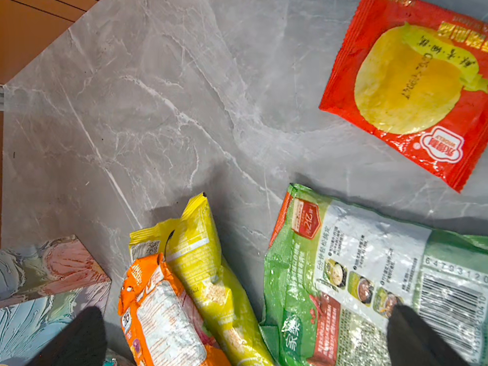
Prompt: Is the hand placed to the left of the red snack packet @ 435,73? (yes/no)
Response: Yes.

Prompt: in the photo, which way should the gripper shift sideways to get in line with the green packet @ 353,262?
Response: Right.

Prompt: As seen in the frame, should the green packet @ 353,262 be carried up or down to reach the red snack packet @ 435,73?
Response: Up.

